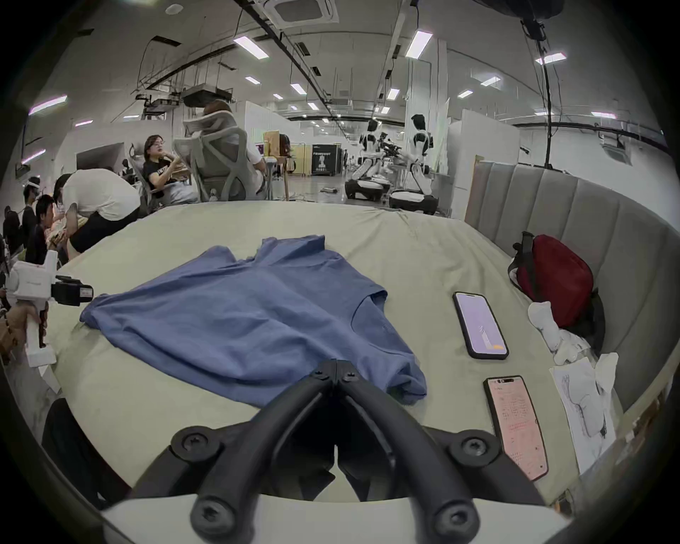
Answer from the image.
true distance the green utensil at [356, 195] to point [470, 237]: Not in the image
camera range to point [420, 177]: 253.2 cm
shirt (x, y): [239, 320]
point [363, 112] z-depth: 564.7 cm
